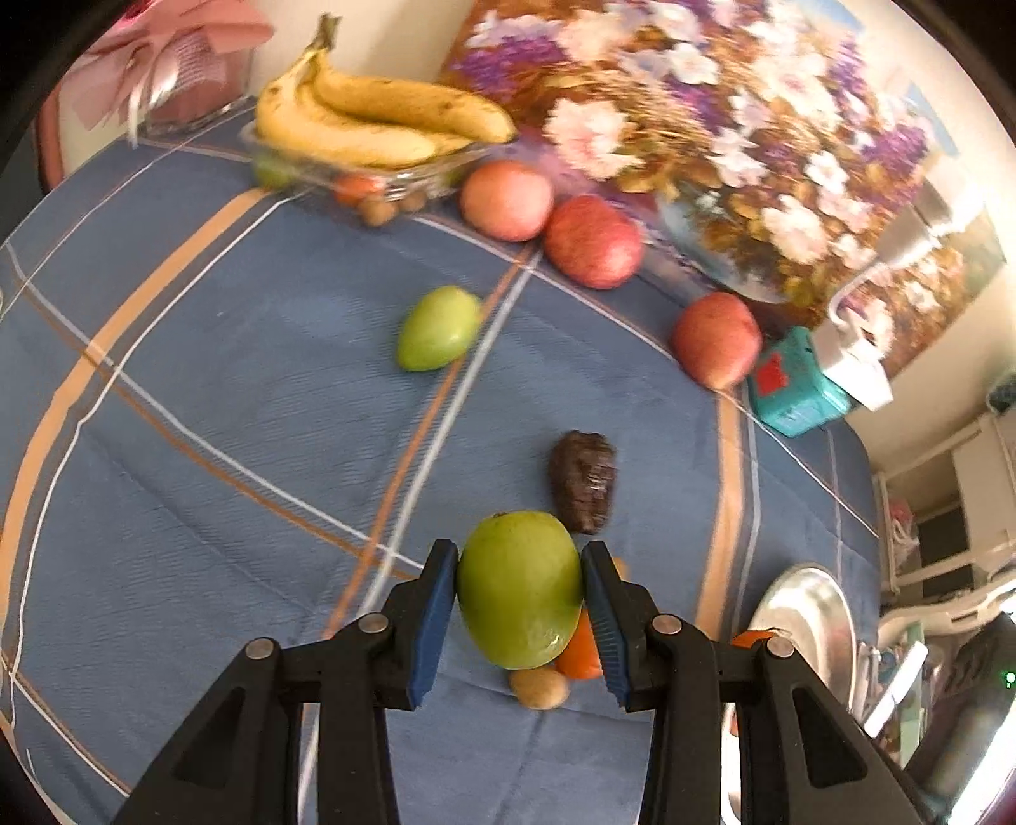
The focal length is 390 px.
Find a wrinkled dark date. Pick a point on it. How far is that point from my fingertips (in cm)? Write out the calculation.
Where the fingertips would meet: at (513, 547), depth ~ 13.1 cm
Wrinkled dark date: at (583, 471), depth ~ 19.7 cm
Ahead = object depth - fingertip depth = 19.7 - 13.1 = 6.6 cm
Right of the fingertips ~ 3.6 cm
Down from the fingertips ~ -2.2 cm
Straight-line distance = sqrt(ahead**2 + right**2 + down**2) = sqrt(6.6**2 + 3.6**2 + (-2.2)**2) = 7.8 cm
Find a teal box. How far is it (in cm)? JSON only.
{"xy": [795, 399], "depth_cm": 28.9}
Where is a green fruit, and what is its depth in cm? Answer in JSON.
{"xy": [520, 571], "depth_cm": 9.9}
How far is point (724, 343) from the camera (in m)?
0.261
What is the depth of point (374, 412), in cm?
19.2
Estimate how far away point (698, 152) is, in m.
0.229
